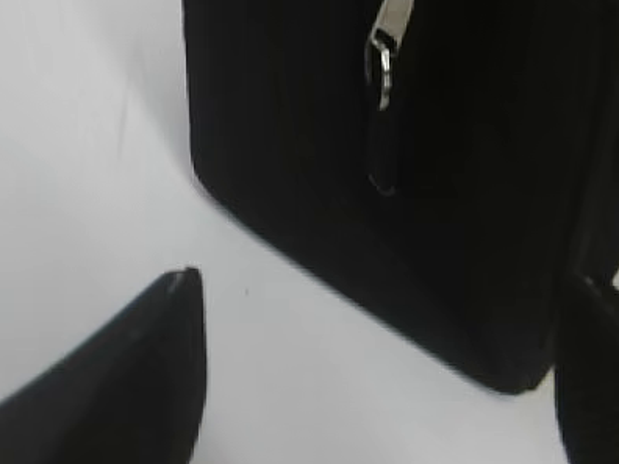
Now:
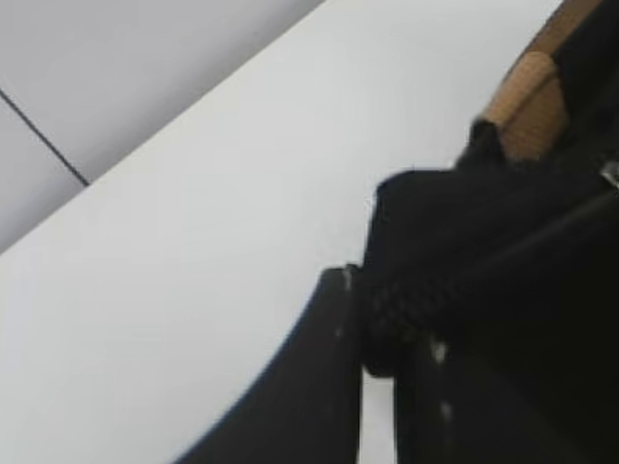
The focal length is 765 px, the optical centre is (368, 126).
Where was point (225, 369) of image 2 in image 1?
[77, 36]
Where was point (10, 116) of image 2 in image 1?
out of view
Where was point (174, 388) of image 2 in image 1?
[19, 41]
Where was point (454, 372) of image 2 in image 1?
on the gripper
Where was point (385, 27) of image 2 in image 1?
out of view
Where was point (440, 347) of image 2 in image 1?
on the gripper
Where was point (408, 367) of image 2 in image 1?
on the gripper
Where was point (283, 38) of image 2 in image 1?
out of view
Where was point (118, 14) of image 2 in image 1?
out of view
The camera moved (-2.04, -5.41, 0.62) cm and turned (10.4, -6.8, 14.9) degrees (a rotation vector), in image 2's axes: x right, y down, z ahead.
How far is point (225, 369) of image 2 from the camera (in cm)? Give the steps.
In image 1: (77, 36)
Lens distortion: small
With the camera's turn undone = (77, 36) rotated by (-10.4, 6.8, -14.9) degrees = (180, 238)
Parallax in y = 238 - 369 = -131 px
Pixels from centre = 238 - 126 = 112 px
Depth = (focal length * move down - pixels from centre * move ahead) / parallax = (765 * (-5.41) - 112 * 0.62) / (-131) = (-4138.65 - 69.44) / (-131) = -4208.09 / (-131) = 32.1 cm
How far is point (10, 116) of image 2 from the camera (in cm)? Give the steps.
In image 1: out of view, so can't triangulate
Depth by eye: about 43.5 cm
